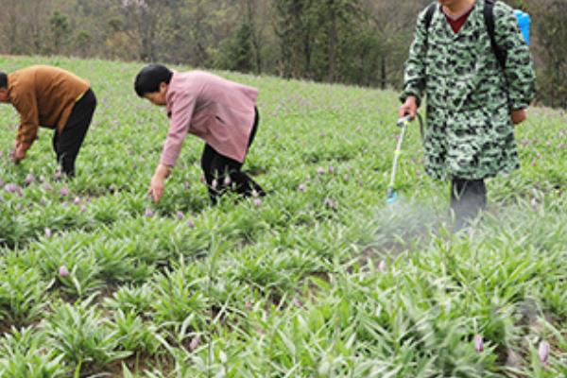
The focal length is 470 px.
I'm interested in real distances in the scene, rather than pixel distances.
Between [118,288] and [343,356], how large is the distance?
1.80 metres

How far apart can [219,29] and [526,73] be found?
132ft

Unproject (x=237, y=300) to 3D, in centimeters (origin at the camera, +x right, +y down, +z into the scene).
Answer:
(-26, 64, 272)

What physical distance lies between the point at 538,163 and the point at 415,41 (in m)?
3.95

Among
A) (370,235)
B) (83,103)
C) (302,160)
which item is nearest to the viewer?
(370,235)

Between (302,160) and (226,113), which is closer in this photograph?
(226,113)

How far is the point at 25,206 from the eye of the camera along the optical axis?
14.0ft

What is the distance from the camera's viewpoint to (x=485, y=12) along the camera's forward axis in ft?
9.78

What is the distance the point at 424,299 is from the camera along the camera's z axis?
2182 millimetres

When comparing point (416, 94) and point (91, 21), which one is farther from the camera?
point (91, 21)

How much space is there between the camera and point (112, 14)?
41594mm

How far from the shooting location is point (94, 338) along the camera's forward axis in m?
2.37

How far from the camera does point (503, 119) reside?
312 centimetres

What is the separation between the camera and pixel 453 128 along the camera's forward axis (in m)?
3.21

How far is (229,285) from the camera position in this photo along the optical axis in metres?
2.87

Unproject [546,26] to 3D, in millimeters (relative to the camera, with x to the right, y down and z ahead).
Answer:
(13303, -8192, 23953)

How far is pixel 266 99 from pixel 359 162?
855cm

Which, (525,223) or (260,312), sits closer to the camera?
(260,312)

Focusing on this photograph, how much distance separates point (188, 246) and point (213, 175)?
1187mm

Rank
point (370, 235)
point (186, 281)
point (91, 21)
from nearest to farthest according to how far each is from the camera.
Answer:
point (186, 281)
point (370, 235)
point (91, 21)

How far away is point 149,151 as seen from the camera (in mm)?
7625

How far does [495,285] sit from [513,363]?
0.48m

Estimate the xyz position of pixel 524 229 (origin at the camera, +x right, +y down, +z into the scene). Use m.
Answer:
(1.66, 0.28, 3.25)
